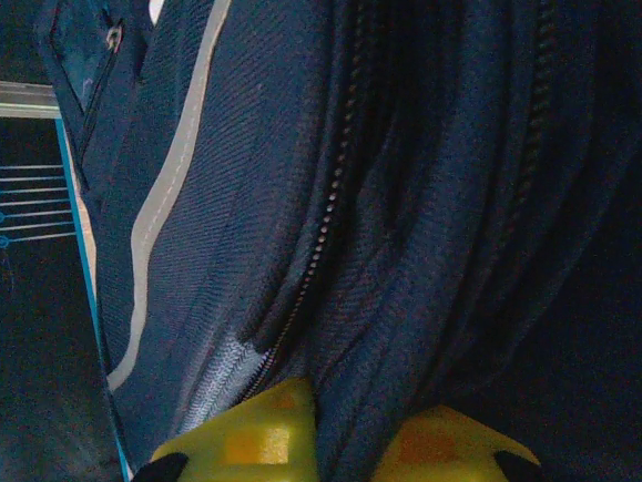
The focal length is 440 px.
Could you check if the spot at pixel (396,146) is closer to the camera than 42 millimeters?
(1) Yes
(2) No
(2) No

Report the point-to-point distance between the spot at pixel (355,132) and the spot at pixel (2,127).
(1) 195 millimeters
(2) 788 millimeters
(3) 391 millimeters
(2) 788 millimeters

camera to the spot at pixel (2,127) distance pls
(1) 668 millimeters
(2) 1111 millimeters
(1) 668 millimeters

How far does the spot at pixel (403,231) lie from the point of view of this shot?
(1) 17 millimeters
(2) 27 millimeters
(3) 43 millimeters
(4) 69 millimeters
(4) 69 millimeters

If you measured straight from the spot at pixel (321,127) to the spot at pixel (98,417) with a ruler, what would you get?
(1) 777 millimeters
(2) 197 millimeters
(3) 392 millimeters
(1) 777 millimeters

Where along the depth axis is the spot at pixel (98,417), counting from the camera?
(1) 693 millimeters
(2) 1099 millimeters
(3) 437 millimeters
(1) 693 millimeters

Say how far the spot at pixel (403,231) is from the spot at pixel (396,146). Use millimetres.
14 millimeters

